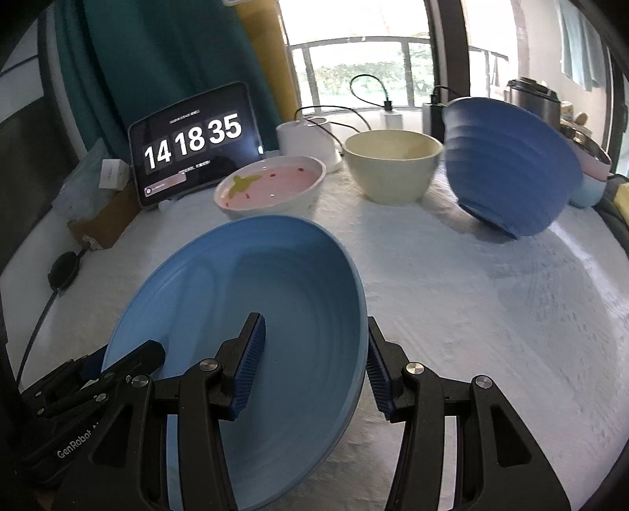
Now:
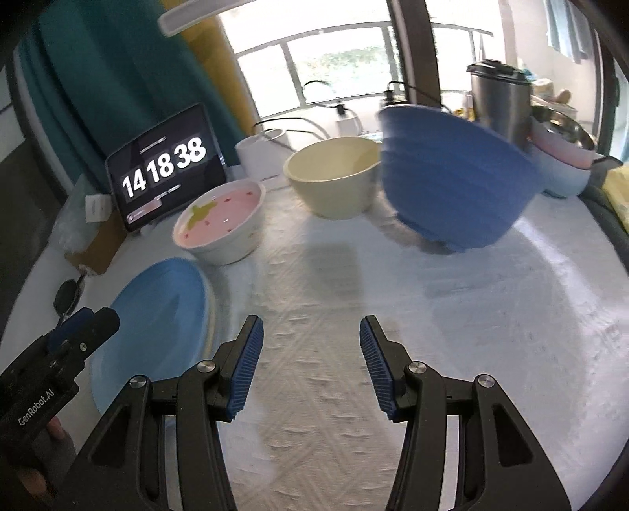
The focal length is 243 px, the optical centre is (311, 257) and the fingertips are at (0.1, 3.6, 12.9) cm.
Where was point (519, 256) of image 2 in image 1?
[555, 250]
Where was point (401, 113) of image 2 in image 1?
[475, 104]
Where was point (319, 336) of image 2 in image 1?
[391, 313]
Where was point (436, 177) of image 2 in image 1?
[508, 161]
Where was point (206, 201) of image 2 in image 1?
[250, 172]
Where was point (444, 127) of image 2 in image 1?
[516, 119]
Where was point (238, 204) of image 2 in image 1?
[284, 181]
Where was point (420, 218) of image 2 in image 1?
[489, 199]
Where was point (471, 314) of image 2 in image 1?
[527, 295]
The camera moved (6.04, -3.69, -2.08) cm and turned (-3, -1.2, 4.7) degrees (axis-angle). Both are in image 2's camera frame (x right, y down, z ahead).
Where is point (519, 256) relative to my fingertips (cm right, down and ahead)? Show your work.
Same point in image 1: (555, 250)
Lens distortion: too large to triangulate
Depth by eye ≈ 17.5 cm
Right of the camera ≈ 20.7 cm
Down from the camera ≈ 0.0 cm
Offset = (right, down, depth) - fingertips = (20.7, 0.0, 17.5) - (0.1, 3.6, 12.9) = (20.6, -3.6, 4.6) cm
Between the fingers? no
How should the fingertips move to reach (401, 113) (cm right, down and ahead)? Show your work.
Same point in image 1: (475, 104)
Lens distortion: too large to triangulate
Depth by eye ≈ 13.7 cm
Right of the camera ≈ 6.2 cm
Down from the camera ≈ -9.8 cm
Offset = (right, down, depth) - fingertips = (6.2, -9.8, 13.7) - (0.1, 3.6, 12.9) = (6.1, -13.4, 0.8) cm
Between the fingers? no
